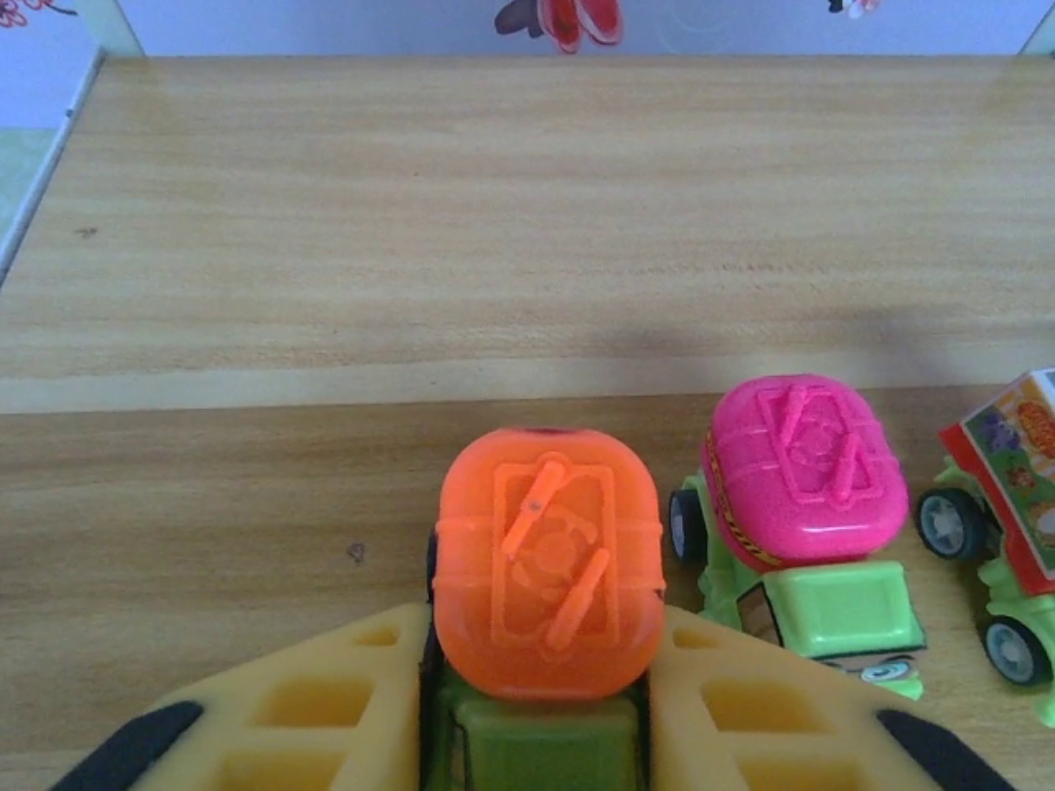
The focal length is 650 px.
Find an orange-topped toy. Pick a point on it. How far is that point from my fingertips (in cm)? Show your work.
Where the fingertips would meet: at (534, 597), depth ≈ 9.5 cm
Orange-topped toy: at (548, 584), depth ≈ 6.8 cm
Forward = object depth - fingertip depth = 6.8 - 9.5 = -2.7 cm
Right of the fingertips ≈ 0.1 cm
Down from the fingertips ≈ -1.0 cm
Total distance = √(forward² + right² + down²) = √((-2.7)² + 0.1² + (-1.0)²) = 2.9 cm
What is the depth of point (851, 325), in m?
0.15
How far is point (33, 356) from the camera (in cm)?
13.5
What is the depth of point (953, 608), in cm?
11.5
